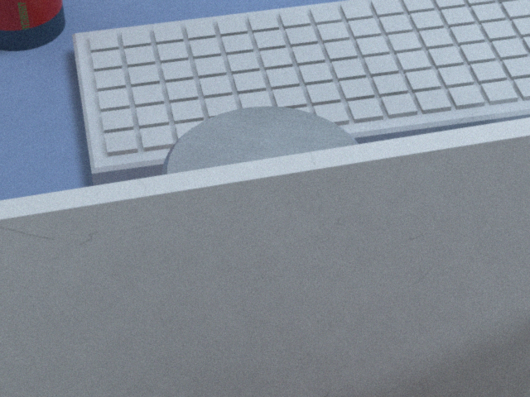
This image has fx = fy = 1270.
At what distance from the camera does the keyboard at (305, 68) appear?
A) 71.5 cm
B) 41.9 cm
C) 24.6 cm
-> A) 71.5 cm
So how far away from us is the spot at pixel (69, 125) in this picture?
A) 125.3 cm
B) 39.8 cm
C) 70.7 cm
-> C) 70.7 cm
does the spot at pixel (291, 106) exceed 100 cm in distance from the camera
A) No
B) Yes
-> A) No
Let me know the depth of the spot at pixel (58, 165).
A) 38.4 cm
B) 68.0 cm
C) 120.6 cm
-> B) 68.0 cm
